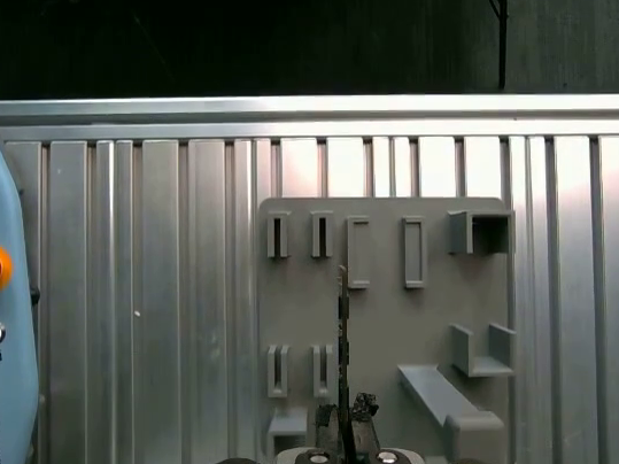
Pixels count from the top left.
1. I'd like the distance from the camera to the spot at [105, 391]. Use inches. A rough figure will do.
15 in
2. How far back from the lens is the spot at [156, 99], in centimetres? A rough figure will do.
39 cm
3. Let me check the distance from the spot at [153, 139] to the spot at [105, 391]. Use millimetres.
216 mm
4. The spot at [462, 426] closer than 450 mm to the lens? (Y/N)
Y
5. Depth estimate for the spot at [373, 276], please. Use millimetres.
377 mm
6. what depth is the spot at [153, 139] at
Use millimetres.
388 mm
